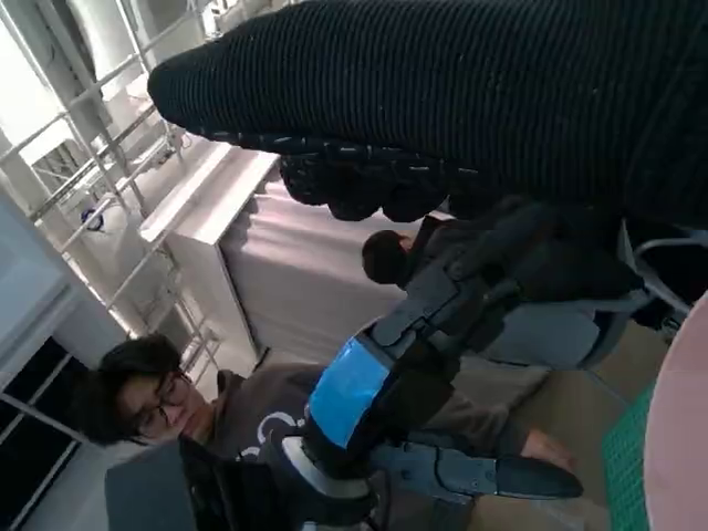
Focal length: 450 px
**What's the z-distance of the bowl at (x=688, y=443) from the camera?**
Around 23.4 centimetres.

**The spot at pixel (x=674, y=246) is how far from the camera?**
I'd say 144.3 centimetres.

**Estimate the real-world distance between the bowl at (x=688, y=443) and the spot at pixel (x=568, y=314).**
Somewhere around 115.8 centimetres.

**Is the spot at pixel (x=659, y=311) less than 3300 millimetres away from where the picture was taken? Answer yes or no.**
Yes

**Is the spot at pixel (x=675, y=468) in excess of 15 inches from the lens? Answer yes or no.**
No

